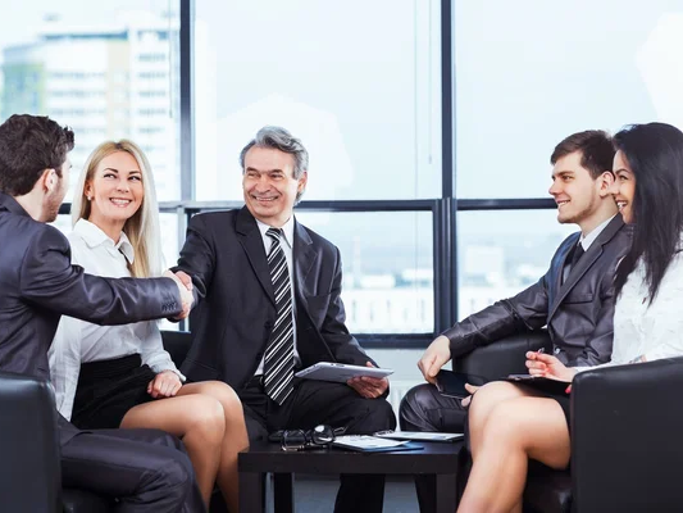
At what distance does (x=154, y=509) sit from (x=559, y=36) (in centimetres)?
358

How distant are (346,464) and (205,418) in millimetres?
492

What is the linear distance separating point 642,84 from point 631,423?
3072mm

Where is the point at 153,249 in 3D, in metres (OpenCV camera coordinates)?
(-0.64, -0.02, 3.48)

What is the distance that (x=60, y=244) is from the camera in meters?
2.62

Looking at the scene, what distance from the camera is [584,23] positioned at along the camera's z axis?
5.24m

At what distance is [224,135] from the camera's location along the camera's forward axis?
5.43 meters

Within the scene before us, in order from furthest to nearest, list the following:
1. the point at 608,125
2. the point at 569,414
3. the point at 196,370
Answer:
1. the point at 608,125
2. the point at 196,370
3. the point at 569,414

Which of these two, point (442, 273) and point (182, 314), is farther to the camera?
point (442, 273)

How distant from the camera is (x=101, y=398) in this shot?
10.3ft

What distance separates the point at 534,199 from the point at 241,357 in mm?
2118

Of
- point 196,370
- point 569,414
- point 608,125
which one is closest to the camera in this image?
point 569,414

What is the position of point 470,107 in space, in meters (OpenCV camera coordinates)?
(0.67, -0.77, 5.31)

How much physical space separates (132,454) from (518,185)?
3.19 meters

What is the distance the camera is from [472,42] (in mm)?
5298

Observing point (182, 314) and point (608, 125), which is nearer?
point (182, 314)

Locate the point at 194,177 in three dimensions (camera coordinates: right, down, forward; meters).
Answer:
(-0.78, -0.42, 5.43)

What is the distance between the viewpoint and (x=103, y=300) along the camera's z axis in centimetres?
276

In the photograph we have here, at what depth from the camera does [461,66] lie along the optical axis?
5309mm

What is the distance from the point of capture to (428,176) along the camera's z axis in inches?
210

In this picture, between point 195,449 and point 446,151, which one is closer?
point 195,449

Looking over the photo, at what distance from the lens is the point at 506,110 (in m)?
5.30

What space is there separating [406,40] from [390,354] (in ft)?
5.36
